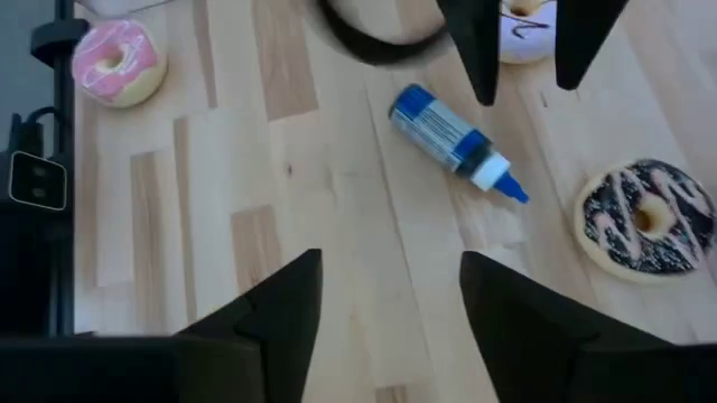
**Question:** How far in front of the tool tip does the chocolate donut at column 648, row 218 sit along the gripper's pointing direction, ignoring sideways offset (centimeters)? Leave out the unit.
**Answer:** 12.8

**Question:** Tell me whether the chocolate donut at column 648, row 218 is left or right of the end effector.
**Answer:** right

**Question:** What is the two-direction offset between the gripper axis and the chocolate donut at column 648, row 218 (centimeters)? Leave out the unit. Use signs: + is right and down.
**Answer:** (18.4, 3.9)

